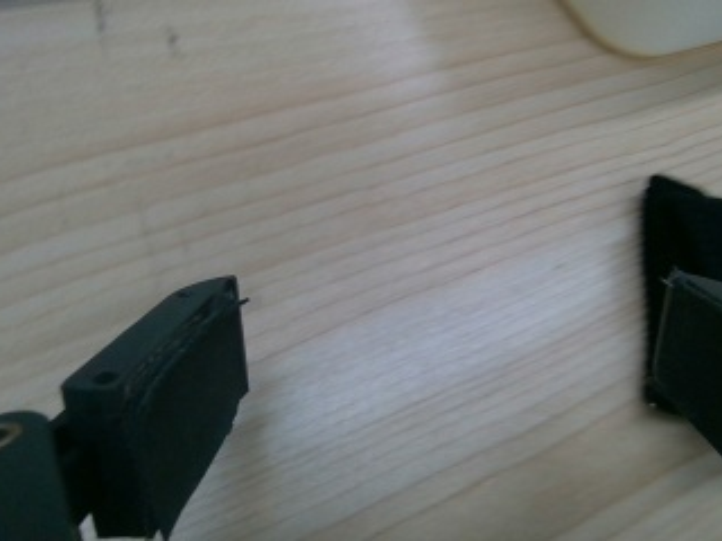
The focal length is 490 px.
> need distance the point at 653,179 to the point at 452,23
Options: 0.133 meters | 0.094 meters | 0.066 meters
0.094 meters
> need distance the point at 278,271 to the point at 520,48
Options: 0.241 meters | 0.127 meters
0.127 meters
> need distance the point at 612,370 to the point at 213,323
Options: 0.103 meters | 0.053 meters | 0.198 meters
0.103 meters
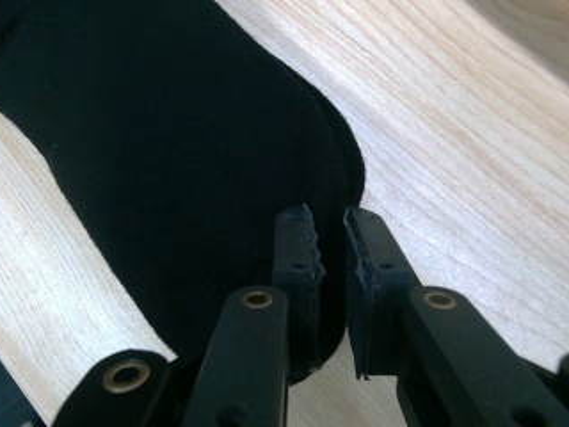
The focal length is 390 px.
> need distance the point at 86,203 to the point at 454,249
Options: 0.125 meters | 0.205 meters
0.125 meters
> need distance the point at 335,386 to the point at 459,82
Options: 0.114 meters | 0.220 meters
0.114 meters
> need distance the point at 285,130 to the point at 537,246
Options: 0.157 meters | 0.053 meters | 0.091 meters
0.091 meters
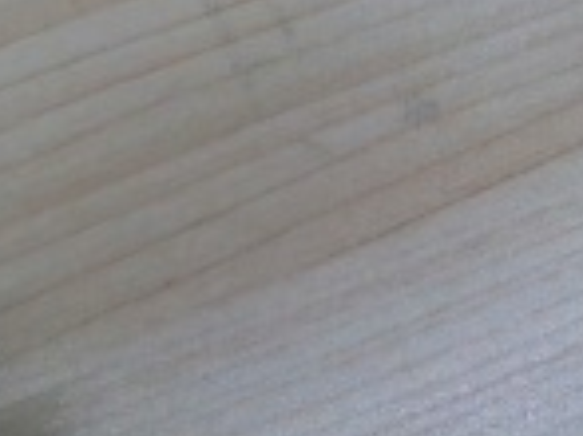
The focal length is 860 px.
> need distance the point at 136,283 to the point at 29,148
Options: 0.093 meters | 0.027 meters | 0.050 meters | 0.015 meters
0.027 meters
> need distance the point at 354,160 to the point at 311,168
0.006 meters
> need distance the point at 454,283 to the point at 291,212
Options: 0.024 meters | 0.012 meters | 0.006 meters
0.024 meters
